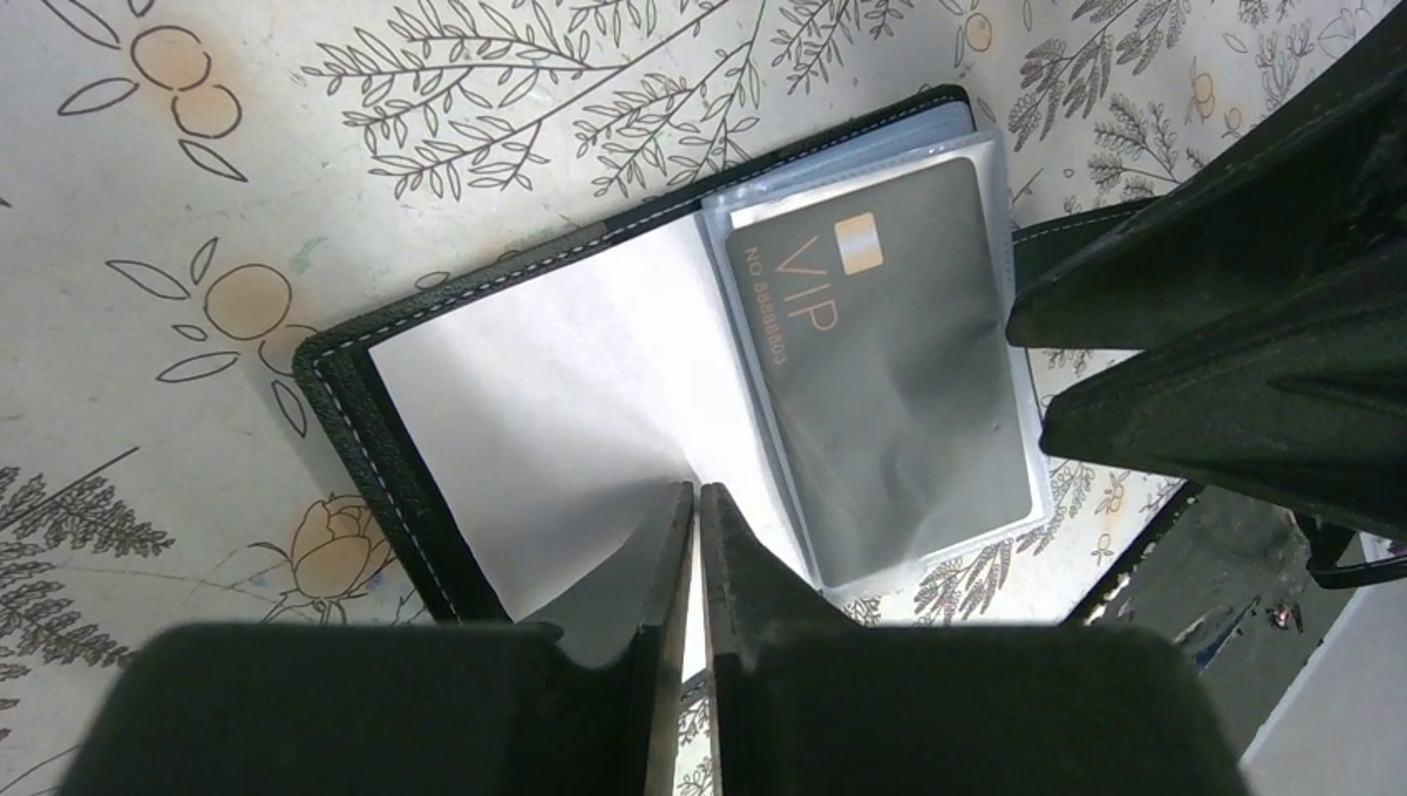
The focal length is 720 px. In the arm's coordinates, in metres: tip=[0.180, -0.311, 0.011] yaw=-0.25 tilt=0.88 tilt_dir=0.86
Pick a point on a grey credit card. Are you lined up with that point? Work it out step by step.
Grey credit card: pixel (861, 272)
Spot straight below the gripper: (684, 489)
Offset right in the picture ≈ 0.031 m
Offset up in the picture ≈ 0.046 m
Picture right, in the arm's axes = (cos(yaw), sin(yaw)) = (cos(-0.25), sin(-0.25)) = (0.969, -0.247)
Picture up, in the arm's axes = (-sin(yaw), cos(yaw)) = (0.247, 0.969)
Move = offset right × picture right + offset up × picture up = 0.031 × (0.969, -0.247) + 0.046 × (0.247, 0.969) = (0.041, 0.037) m
Goal = tip + move = (0.180, -0.311) + (0.041, 0.037) = (0.221, -0.274) m
Distance to move = √(0.041² + 0.037²) = 0.055 m
Lined up (within 0.02 m)? 0.055 ≥ 0.02, so no
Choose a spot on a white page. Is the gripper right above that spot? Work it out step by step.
White page: pixel (569, 385)
Spot straight below the gripper: (684, 489)
Offset right in the picture ≈ -0.026 m
Offset up in the picture ≈ 0.023 m
Picture right, in the arm's axes = (cos(yaw), sin(yaw)) = (cos(-0.25), sin(-0.25)) = (0.969, -0.247)
Picture up, in the arm's axes = (-sin(yaw), cos(yaw)) = (0.247, 0.969)
Move = offset right × picture right + offset up × picture up = -0.026 × (0.969, -0.247) + 0.023 × (0.247, 0.969) = (-0.020, 0.029) m
Goal = tip + move = (0.180, -0.311) + (-0.020, 0.029) = (0.160, -0.282) m
Distance to move = √((-0.020)² + 0.029²) = 0.035 m
Lined up (within 0.02 m)? 0.035 ≥ 0.02, so no
